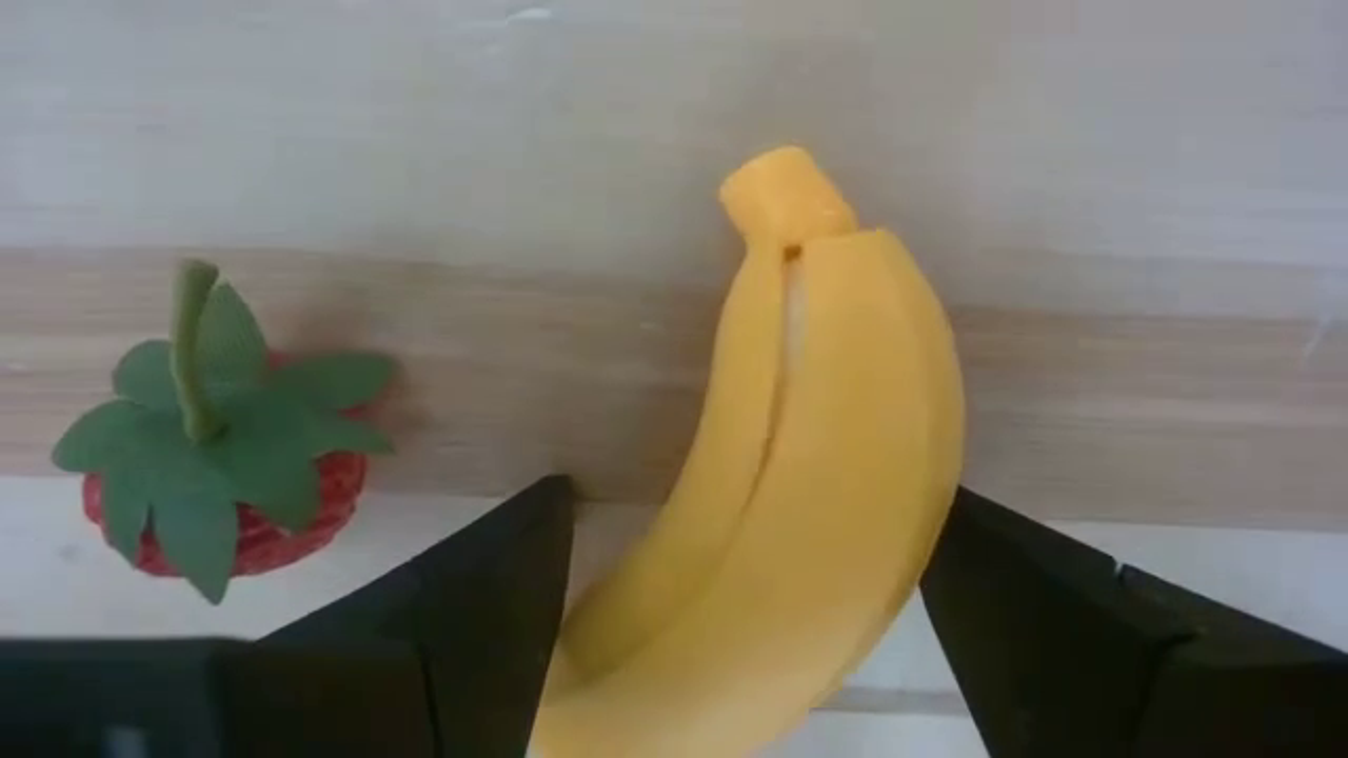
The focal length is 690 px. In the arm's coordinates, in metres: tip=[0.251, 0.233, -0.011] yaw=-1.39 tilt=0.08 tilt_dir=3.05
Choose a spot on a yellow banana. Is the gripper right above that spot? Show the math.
Yellow banana: at (811, 485)
Going straight down, the gripper lands at: (744, 499)
Gap right in the image: about 0.006 m
Gap up in the image: about 0.020 m
Image right, in the arm's axes = (cos(yaw), sin(yaw)) = (cos(-1.39), sin(-1.39)) = (0.180, -0.984)
Image up, in the arm's axes = (-sin(yaw), cos(yaw)) = (0.984, 0.180)
Move = gap right * image right + gap up * image up = 0.006 * (0.180, -0.984) + 0.020 * (0.984, 0.180) = (0.021, -0.002) m
Target = tip + move = (0.251, 0.233) + (0.021, -0.002) = (0.272, 0.231) m
Distance to move = sqrt(0.021^2 + (-0.002)^2) = 0.021 m
Lined up (within 0.02 m)? 0.021 >= 0.02, so no
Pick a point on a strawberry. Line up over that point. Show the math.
Strawberry: at (213, 453)
Going straight down, the gripper lands at: (744, 499)
Gap right in the image: about -0.063 m
Gap up in the image: about 0.023 m
Image right, in the arm's axes = (cos(yaw), sin(yaw)) = (cos(-1.39), sin(-1.39)) = (0.180, -0.984)
Image up, in the arm's axes = (-sin(yaw), cos(yaw)) = (0.984, 0.180)
Move = gap right * image right + gap up * image up = -0.063 * (0.180, -0.984) + 0.023 * (0.984, 0.180) = (0.011, 0.066) m
Target = tip + move = (0.251, 0.233) + (0.011, 0.066) = (0.262, 0.299) m
Distance to move = sqrt(0.011^2 + 0.066^2) = 0.067 m
Lined up to begin with (within 0.02 m)? 0.067 >= 0.02, so no
